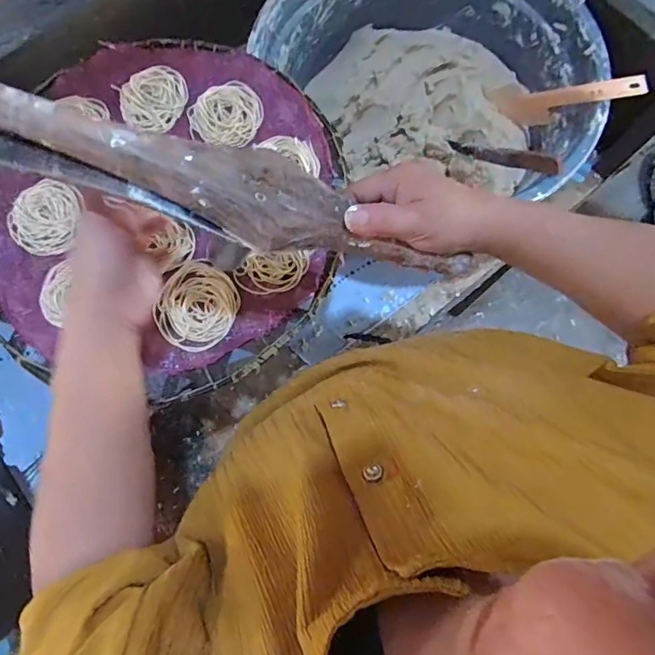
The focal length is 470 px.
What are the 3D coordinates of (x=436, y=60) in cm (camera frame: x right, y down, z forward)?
(15.5, -39.0, 68.8)

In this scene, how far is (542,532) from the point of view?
0.218m

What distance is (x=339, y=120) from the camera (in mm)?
722

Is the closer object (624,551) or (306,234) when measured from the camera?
(624,551)

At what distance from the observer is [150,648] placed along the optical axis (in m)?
0.219

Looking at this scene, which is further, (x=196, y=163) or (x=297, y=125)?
(x=297, y=125)

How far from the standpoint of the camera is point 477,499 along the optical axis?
0.241 metres

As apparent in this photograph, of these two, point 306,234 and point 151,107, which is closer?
point 306,234

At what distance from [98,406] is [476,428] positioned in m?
0.240

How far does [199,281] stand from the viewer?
44.3 centimetres

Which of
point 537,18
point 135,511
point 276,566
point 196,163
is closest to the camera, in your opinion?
point 276,566

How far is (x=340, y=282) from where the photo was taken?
0.670 metres

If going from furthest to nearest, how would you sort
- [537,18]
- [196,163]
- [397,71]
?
[397,71], [537,18], [196,163]

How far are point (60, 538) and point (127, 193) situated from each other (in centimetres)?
22.7

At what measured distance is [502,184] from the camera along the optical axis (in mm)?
650

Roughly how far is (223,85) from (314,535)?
458 mm

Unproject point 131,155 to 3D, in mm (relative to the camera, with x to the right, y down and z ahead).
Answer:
(-117, -102, 268)

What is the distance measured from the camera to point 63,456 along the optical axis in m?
0.299

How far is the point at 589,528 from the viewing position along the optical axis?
0.211 metres

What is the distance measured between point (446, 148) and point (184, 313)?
0.462 m

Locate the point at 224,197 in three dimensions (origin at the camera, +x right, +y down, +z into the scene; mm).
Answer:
(-65, -81, 286)

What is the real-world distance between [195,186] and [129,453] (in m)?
0.192
